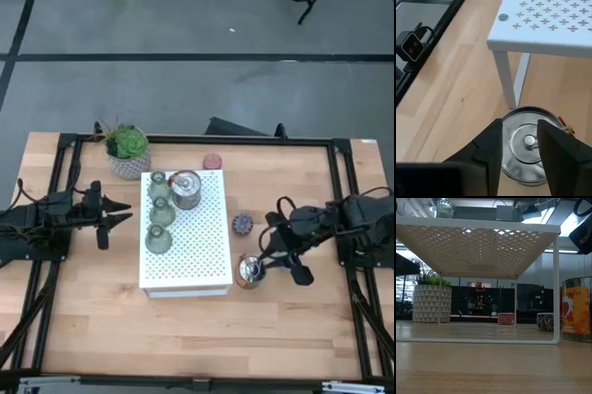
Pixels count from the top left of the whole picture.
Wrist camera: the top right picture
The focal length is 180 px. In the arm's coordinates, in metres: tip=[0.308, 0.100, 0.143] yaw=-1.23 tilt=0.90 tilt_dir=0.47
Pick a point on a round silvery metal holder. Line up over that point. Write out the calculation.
Round silvery metal holder: pixel (527, 144)
Where the gripper would land: (528, 154)
Gap right in the picture ~ 0.000 m
Gap up in the picture ~ 0.009 m
Picture right, in the arm's axes = (cos(yaw), sin(yaw)) = (cos(-1.23), sin(-1.23)) = (0.334, -0.942)
Picture up, in the arm's axes = (-sin(yaw), cos(yaw)) = (0.942, 0.334)
Move = gap right * picture right + gap up * picture up = 0.000 * (0.334, -0.942) + 0.009 * (0.942, 0.334) = (0.008, 0.003) m
Target = tip + move = (0.308, 0.100) + (0.008, 0.003) = (0.316, 0.103) m
Distance to move = sqrt(0.008**2 + 0.003**2) = 0.009 m
Already lined up (within 0.02 m)? 0.009 < 0.02, so yes
